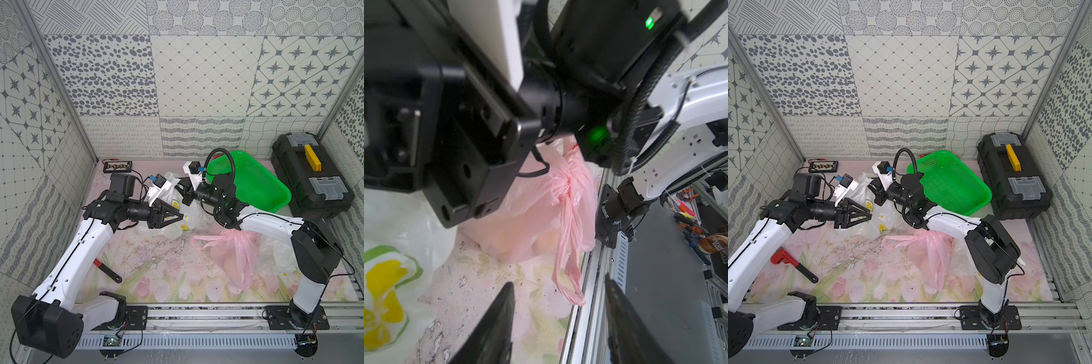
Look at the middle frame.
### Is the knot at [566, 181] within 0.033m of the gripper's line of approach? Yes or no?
No.

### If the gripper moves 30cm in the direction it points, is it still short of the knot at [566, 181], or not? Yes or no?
No.

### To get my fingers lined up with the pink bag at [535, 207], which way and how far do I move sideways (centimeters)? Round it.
3cm to the left.

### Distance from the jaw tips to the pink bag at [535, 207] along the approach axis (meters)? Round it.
0.17m.

